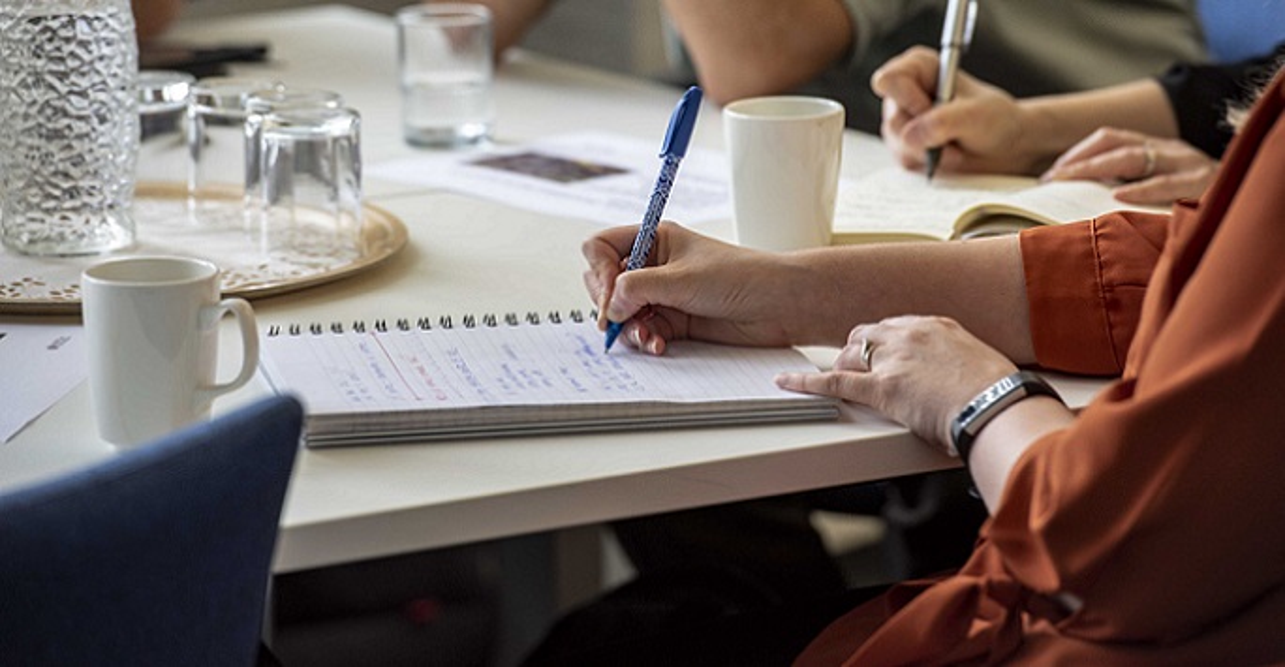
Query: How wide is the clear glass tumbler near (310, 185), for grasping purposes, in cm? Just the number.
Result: 6.1
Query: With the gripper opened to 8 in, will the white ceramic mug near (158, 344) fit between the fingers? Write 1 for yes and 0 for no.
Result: 1
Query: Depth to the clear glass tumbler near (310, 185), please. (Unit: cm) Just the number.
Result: 164.3
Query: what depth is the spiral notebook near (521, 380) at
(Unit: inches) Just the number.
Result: 52.3
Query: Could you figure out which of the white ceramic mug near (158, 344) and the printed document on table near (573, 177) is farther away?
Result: printed document on table
